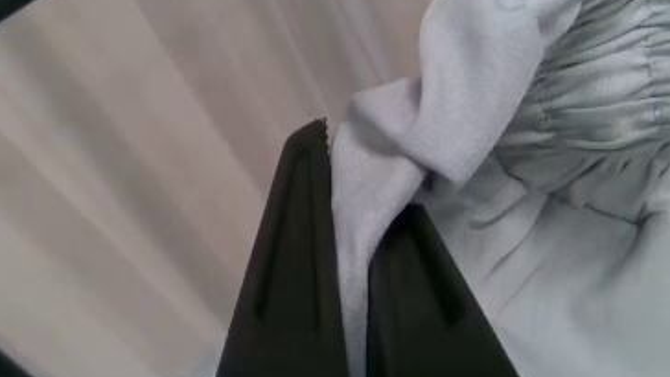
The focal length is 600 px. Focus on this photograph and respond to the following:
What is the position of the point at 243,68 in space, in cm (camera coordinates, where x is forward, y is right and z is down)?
(114.7, -17.7, -23.4)

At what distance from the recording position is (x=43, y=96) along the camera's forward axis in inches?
37.17

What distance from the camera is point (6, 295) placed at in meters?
1.070

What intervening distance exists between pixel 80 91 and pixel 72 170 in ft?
0.468

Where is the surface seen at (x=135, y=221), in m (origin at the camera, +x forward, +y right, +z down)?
(1.135, -0.387, 0.064)

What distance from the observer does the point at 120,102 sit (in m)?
1.039

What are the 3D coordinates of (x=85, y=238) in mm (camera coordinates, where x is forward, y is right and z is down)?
(1100, -472, 95)

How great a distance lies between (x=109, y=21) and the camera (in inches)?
37.70

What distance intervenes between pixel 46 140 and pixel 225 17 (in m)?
0.386

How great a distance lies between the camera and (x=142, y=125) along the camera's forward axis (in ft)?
3.549

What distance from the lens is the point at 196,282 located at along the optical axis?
1286 millimetres

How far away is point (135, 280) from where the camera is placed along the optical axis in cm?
120.0

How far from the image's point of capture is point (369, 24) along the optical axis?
1.250 m

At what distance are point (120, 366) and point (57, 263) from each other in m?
0.314

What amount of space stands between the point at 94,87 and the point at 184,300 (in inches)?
20.42

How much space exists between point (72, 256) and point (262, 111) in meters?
0.467

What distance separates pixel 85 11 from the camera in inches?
36.58

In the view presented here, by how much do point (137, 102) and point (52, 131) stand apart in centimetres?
15.8
